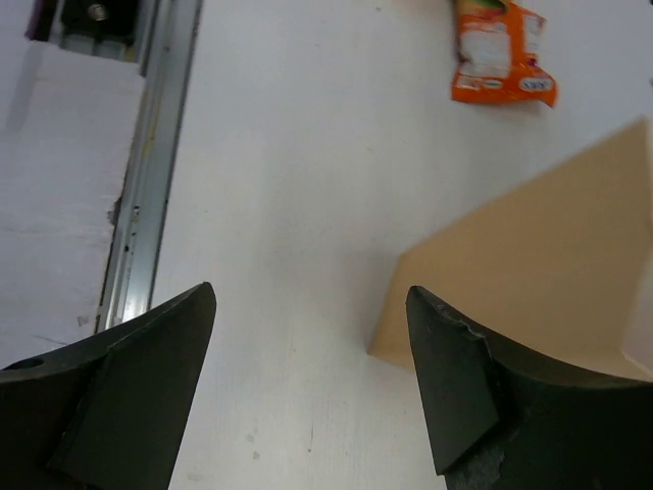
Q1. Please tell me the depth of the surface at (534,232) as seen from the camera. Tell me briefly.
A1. Estimated at 8.7 inches.

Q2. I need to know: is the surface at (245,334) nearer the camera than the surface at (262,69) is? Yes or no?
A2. yes

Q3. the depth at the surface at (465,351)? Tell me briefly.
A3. I'd say 3.5 inches.

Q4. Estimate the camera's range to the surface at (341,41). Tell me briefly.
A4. Close to 18.9 inches.

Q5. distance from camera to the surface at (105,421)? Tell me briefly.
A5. About 3.0 inches.

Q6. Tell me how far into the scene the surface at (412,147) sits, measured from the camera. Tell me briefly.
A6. 18.3 inches.

